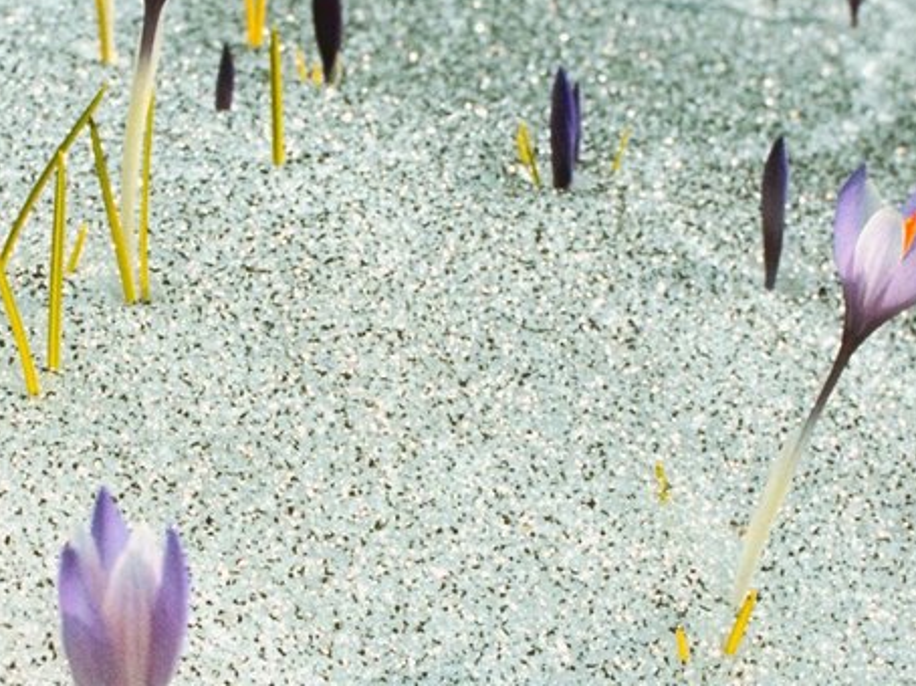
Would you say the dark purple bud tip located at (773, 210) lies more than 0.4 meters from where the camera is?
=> yes
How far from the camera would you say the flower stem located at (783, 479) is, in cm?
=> The camera is 63 centimeters from the flower stem located at (783, 479).
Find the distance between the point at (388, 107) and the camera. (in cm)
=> About 84 centimeters.
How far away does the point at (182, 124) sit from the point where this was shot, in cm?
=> 81 centimeters from the camera.
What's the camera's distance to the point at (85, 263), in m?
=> About 0.73 meters.
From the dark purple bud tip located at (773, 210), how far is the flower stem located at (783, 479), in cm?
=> Somewhere around 14 centimeters.
